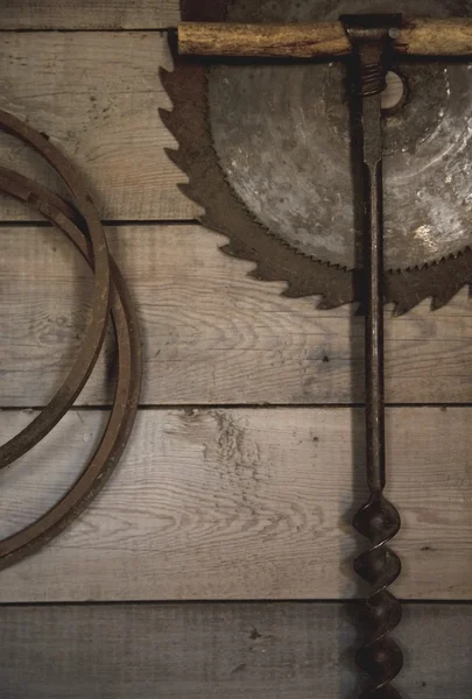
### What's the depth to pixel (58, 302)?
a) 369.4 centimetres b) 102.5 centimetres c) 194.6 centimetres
b) 102.5 centimetres

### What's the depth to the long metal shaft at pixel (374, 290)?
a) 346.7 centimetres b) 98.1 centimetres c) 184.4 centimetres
b) 98.1 centimetres

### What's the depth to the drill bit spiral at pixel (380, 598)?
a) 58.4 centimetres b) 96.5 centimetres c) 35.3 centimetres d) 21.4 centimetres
b) 96.5 centimetres

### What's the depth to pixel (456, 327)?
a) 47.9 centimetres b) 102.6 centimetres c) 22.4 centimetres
b) 102.6 centimetres

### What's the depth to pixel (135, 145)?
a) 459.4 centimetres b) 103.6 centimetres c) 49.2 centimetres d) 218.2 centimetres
b) 103.6 centimetres

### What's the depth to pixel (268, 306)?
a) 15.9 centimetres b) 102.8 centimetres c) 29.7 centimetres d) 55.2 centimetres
b) 102.8 centimetres

